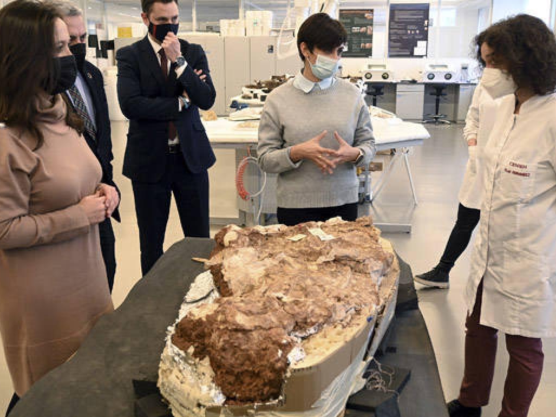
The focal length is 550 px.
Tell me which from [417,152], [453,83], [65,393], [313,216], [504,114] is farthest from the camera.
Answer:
[453,83]

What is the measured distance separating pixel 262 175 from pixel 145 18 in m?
2.13

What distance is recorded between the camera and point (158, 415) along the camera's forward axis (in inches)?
42.3

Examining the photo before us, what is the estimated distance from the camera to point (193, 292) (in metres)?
1.47

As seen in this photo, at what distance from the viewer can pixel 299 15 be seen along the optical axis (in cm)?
513

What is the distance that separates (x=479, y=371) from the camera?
195cm

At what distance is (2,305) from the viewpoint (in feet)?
4.72

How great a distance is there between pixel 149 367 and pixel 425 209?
417 centimetres

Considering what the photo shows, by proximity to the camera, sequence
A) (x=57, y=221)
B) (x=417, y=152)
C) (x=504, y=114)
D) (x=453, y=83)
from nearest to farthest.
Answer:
(x=57, y=221)
(x=504, y=114)
(x=417, y=152)
(x=453, y=83)

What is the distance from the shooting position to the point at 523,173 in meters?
1.64

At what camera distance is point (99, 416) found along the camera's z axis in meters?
1.11

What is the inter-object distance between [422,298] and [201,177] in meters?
1.55

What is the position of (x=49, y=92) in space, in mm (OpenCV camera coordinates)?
(-590, -300, 1425)

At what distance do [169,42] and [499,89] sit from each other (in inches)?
50.8

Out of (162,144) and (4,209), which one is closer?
(4,209)

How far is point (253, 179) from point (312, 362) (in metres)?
3.42

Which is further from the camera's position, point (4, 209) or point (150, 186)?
point (150, 186)

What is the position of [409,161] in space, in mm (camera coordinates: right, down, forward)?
(1785, -643, 7485)

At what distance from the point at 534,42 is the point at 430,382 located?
1006mm

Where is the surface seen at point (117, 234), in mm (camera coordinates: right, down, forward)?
(-1294, 208, 4452)

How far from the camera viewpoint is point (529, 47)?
5.19ft

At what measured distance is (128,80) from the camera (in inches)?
92.9

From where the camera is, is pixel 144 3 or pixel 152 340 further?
pixel 144 3
